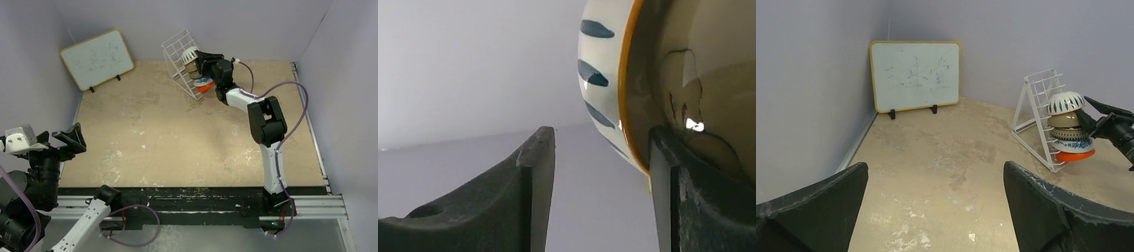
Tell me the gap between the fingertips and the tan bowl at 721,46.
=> 2.4in
